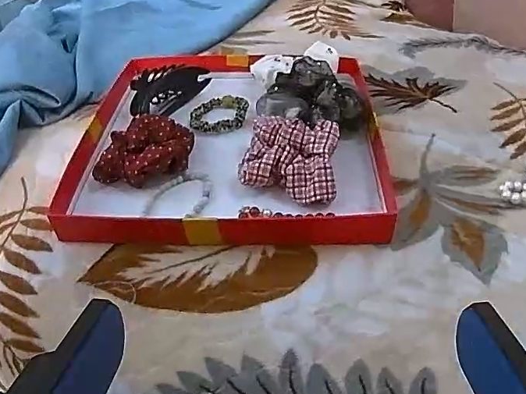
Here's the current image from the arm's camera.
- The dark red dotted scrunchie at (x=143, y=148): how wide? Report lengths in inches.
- Roughly 2.9 in.
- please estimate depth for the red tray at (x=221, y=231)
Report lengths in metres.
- Maybe 0.334 m.
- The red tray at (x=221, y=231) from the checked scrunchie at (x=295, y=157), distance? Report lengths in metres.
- Estimated: 0.088 m.
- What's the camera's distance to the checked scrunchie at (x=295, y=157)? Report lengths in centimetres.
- The camera is 38.1 cm from the checked scrunchie at (x=295, y=157).
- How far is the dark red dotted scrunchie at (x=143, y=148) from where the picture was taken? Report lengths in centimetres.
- The camera is 39.3 cm from the dark red dotted scrunchie at (x=143, y=148).
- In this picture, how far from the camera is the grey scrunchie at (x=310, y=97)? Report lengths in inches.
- Its depth is about 17.3 in.
